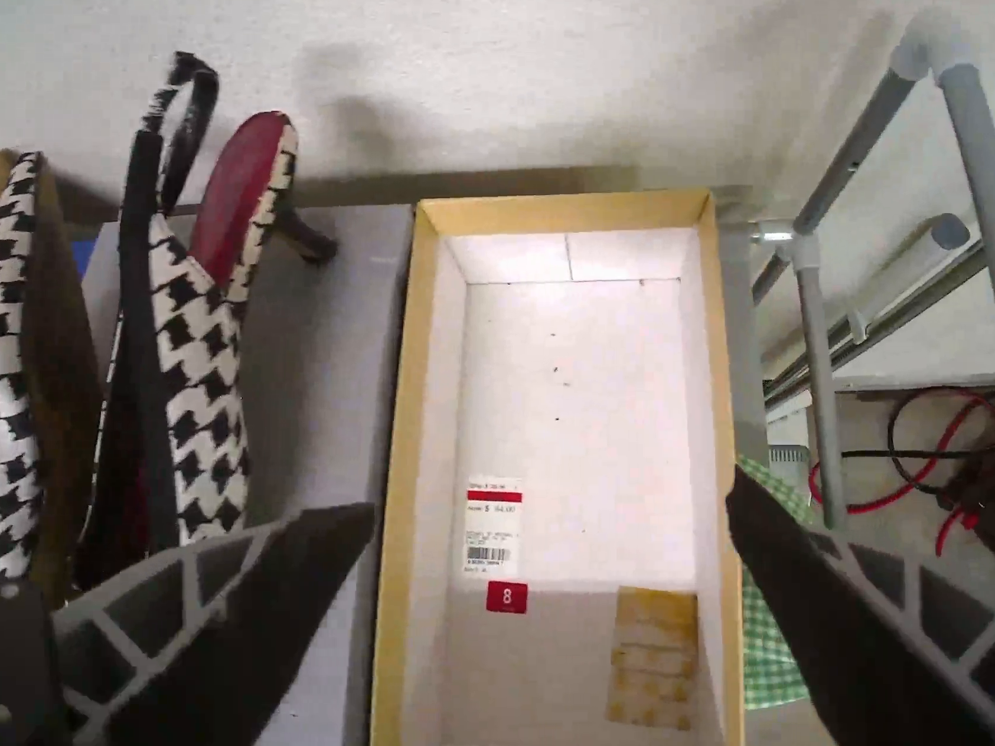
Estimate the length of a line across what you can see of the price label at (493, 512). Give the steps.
Real size ≈ 5.6 cm
Opposite edges: (489, 577), (496, 477)
Size in pixels = √((496 - 489)² + (577 - 477)²) = 100 px
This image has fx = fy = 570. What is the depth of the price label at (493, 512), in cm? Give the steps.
Distance from the camera = focal length · real size / size in pixels = 570 · 5.6 / 100 = 31.9 cm
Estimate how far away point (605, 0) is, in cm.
22.9
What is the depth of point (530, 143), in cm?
32.8
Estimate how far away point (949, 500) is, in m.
1.087
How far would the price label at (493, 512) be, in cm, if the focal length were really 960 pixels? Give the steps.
Distance from the camera = focal length · real size / size in pixels = 960 · 5.6 / 100 = 53.8 cm
